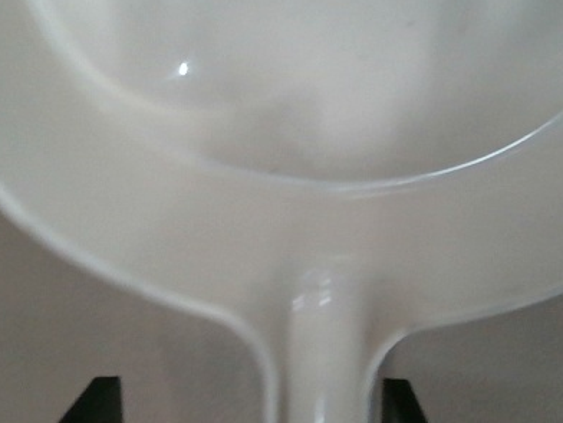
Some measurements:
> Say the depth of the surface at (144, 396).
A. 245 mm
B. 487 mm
A.
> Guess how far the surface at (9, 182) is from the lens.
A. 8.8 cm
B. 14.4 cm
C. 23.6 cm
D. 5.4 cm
B.
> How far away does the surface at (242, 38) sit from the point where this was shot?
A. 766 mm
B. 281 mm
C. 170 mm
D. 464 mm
C.
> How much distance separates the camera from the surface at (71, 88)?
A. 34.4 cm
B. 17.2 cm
B.
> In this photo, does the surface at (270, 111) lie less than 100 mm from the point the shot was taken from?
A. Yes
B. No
B.
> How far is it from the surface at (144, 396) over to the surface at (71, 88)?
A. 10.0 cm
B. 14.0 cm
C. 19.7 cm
B.
